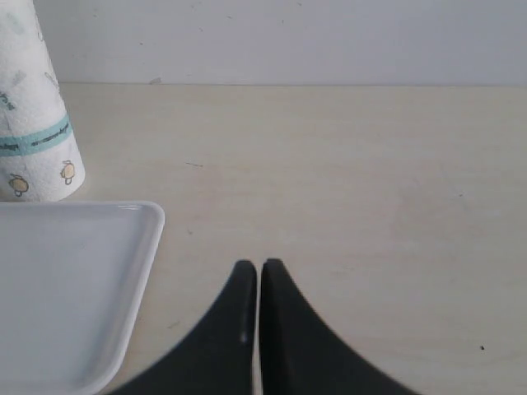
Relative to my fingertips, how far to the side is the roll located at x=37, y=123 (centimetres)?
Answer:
Close to 20.5 cm to the left.
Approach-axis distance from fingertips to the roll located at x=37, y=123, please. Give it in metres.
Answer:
The roll located at x=37, y=123 is 0.276 m ahead.
